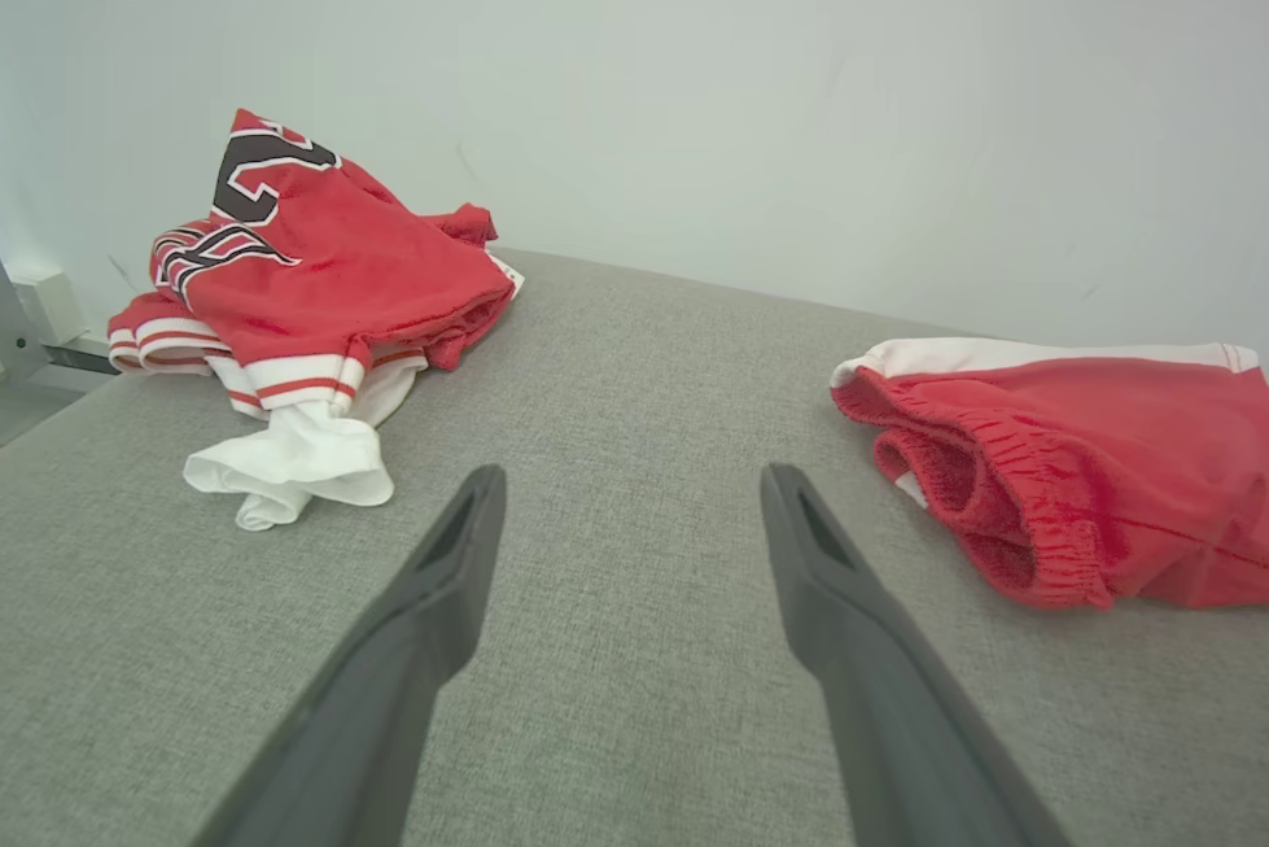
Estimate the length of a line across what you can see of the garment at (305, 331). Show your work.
Real span ≈ 13.1 cm
Endpoints: (157, 240), (405, 393)
Apparent span = √((405 - 157)² + (393 - 240)²) = 291 px
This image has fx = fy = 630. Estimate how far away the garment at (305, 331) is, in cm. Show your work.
Depth = focal length · real span / apparent span = 630 · 13.1 / 291 = 28.4 cm
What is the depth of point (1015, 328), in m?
0.569
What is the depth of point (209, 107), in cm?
61.4
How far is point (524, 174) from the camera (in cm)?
59.0
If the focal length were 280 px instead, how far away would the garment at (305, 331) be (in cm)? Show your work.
Depth = focal length · real span / apparent span = 280 · 13.1 / 291 = 12.6 cm
